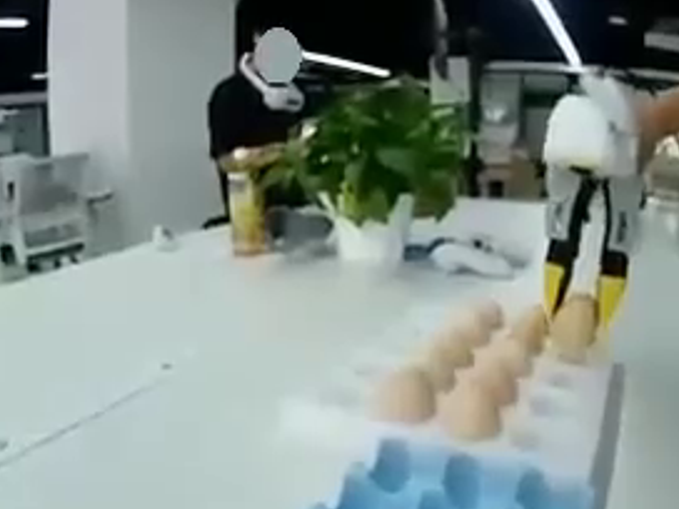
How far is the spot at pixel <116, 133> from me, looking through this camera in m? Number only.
2.87
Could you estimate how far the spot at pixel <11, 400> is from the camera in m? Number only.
0.44
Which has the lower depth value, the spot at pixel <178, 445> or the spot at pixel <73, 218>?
spot at pixel <178, 445>
